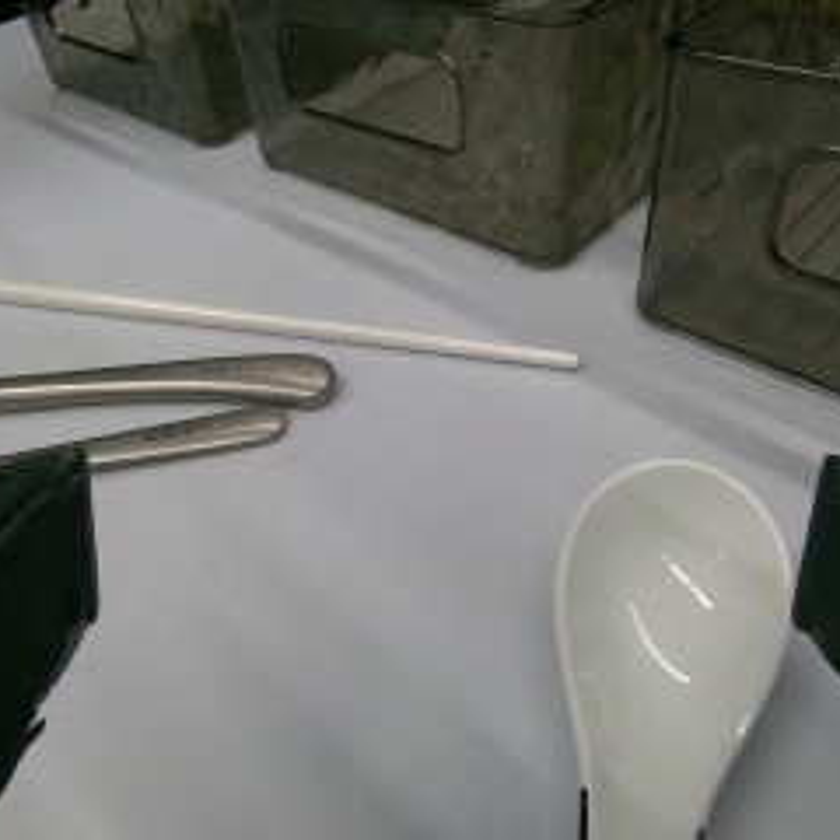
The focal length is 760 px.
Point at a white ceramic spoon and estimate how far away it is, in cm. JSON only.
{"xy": [673, 565], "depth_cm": 14.8}
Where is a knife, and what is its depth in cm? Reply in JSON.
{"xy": [288, 379], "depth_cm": 21.6}
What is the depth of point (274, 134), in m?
0.30
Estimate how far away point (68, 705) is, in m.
0.16
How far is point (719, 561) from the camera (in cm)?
14.5
